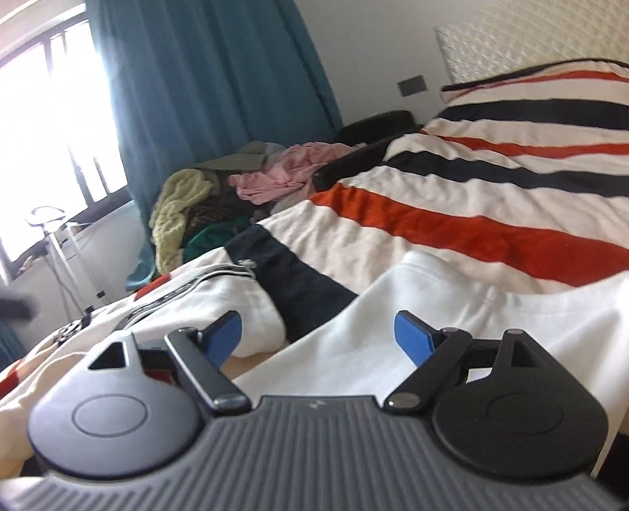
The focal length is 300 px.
Need to know the nearer one: pixel (298, 162) or pixel (459, 206).
=> pixel (459, 206)
What distance separates pixel (195, 78) from the camera, in feet? A rough figure will do.
=> approx. 5 feet
How far is pixel (246, 236) from where the picture was taken, in feet? A rough figure will do.
=> approx. 2 feet
Report the point-to-point distance between pixel (137, 107) and pixel (298, 162). In feet, please. A rough figure will do.
=> approx. 3 feet
Out of pixel (137, 107) and pixel (280, 274), which is closer in?
=> pixel (280, 274)
Tell me the distance from the camera to pixel (239, 10). In feet, please. A rough figure will do.
=> approx. 5 feet
